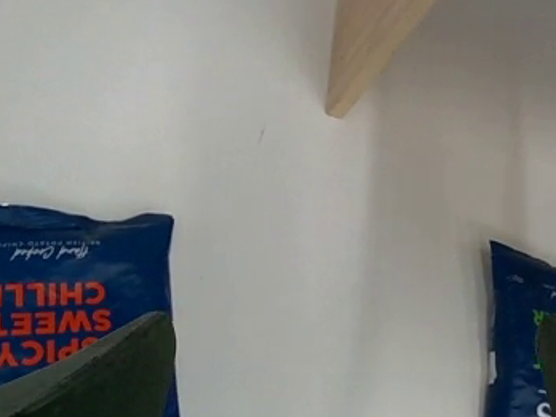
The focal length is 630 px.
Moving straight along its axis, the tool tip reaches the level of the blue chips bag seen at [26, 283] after 12.3 cm.
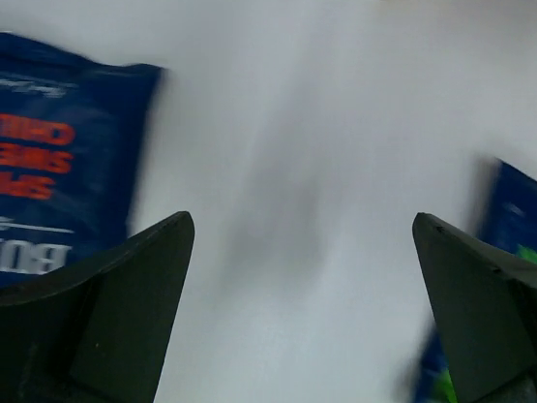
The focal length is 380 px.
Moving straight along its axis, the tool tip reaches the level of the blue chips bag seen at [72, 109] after 9.4 cm.
